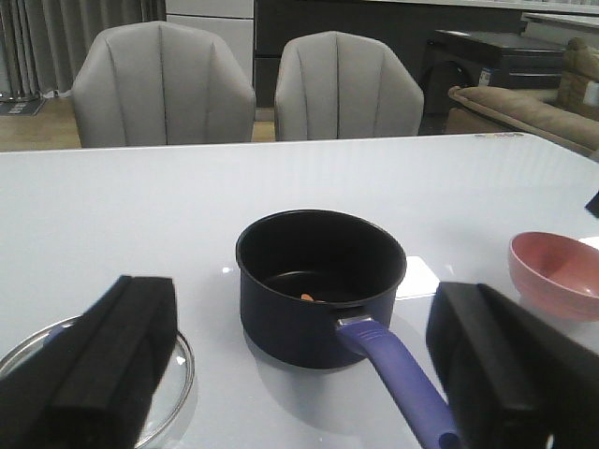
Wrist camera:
Please estimate how far the spot at pixel (443, 418) lies from the spot at pixel (138, 285). (in inches)
Answer: 9.4
Is the spot at pixel (138, 285) out past 5 in from the camera? (yes/no)
Answer: No
The spot at pixel (337, 205) vs the spot at pixel (182, 271): how much deeper into the scene is the first? (in inches)
Answer: 7.4
depth of the spot at pixel (443, 418)
(in inches)
Answer: 10.7
I want to know how far the spot at pixel (234, 63) is from the spot at pixel (409, 77). (in inches)
Answer: 20.9
Along the viewing direction, how far away is the spot at pixel (328, 426)? (in inches)
Answer: 15.1
Estimate how far from the lens the spot at pixel (409, 77) is. (in inches)
Answer: 55.7
